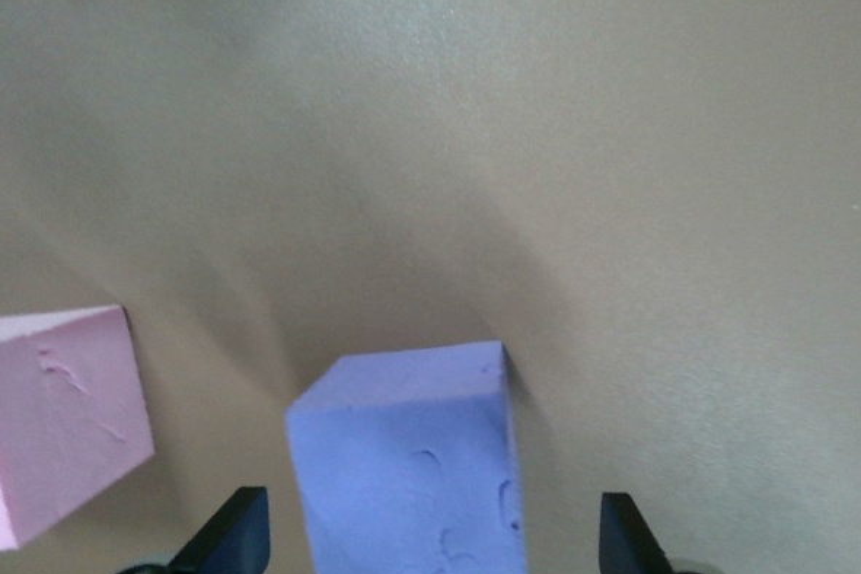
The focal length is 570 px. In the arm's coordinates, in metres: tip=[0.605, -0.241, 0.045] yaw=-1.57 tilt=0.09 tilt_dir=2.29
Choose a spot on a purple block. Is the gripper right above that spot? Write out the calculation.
Purple block: pixel (408, 493)
Where the gripper would land: (435, 521)
Gap right in the image: about -0.006 m
Gap up in the image: about 0.013 m
Image right, in the arm's axes = (cos(yaw), sin(yaw)) = (cos(-1.57), sin(-1.57)) = (0.001, -1.000)
Image up, in the arm's axes = (-sin(yaw), cos(yaw)) = (1.000, 0.001)
Move = gap right * image right + gap up * image up = -0.006 * (0.001, -1.000) + 0.013 * (1.000, 0.001) = (0.013, 0.006) m
New position = tip + move = (0.605, -0.241) + (0.013, 0.006) = (0.618, -0.235) m
Distance to move = sqrt(0.013^2 + 0.006^2) = 0.014 m
Lined up (within 0.02 m)? 0.014 < 0.02, so yes
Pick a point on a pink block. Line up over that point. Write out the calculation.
Pink block: pixel (66, 418)
Where the gripper would land: (435, 521)
Gap right in the image: about -0.122 m
Gap up in the image: about 0.025 m
Image right, in the arm's axes = (cos(yaw), sin(yaw)) = (cos(-1.57), sin(-1.57)) = (0.001, -1.000)
Image up, in the arm's axes = (-sin(yaw), cos(yaw)) = (1.000, 0.001)
Move = gap right * image right + gap up * image up = -0.122 * (0.001, -1.000) + 0.025 * (1.000, 0.001) = (0.025, 0.122) m
New position = tip + move = (0.605, -0.241) + (0.025, 0.122) = (0.630, -0.119) m
Distance to move = sqrt(0.025^2 + 0.122^2) = 0.125 m
Lined up before the move (within 0.02 m)? 0.125 >= 0.02, so no
